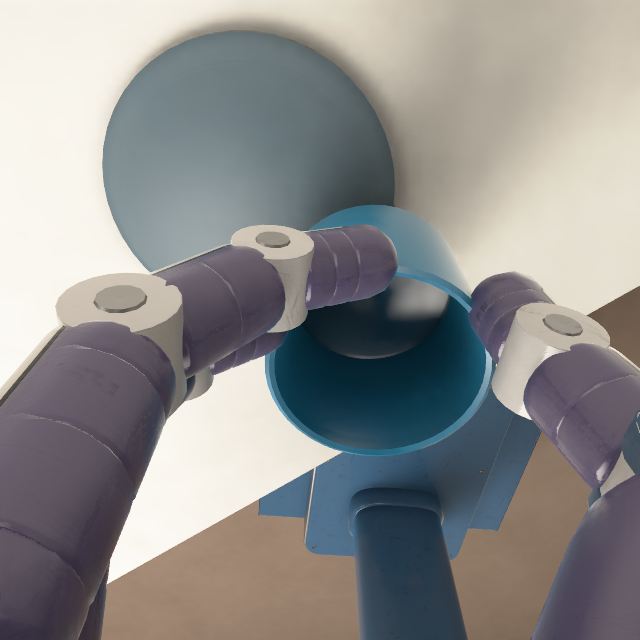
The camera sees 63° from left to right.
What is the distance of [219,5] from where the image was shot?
16.3 centimetres

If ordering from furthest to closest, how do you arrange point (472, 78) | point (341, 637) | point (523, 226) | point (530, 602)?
point (341, 637)
point (530, 602)
point (523, 226)
point (472, 78)

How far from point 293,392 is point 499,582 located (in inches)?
68.96

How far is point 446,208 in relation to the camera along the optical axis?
199mm

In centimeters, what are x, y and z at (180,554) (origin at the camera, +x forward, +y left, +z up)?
(153.1, 41.0, -68.9)

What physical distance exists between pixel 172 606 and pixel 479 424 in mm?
1329

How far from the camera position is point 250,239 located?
0.100 meters

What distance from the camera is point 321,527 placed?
102.3cm

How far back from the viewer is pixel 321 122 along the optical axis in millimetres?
174

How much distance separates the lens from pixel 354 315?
0.183 m

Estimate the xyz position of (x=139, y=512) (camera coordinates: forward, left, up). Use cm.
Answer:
(29.8, 10.3, -11.0)

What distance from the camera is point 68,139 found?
0.185m

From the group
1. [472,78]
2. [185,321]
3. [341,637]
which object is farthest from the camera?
[341,637]

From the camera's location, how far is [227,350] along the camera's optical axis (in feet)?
0.289

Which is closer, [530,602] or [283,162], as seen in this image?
[283,162]

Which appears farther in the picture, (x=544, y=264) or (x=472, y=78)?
(x=544, y=264)

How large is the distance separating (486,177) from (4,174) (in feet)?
0.584

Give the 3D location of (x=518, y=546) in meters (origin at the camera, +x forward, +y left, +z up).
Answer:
(1.510, -0.575, -0.656)

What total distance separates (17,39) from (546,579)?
6.114ft

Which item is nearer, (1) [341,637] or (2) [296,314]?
(2) [296,314]

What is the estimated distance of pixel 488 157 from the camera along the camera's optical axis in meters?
0.189

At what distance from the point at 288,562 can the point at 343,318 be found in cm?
155.2

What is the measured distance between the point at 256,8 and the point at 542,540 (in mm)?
1654
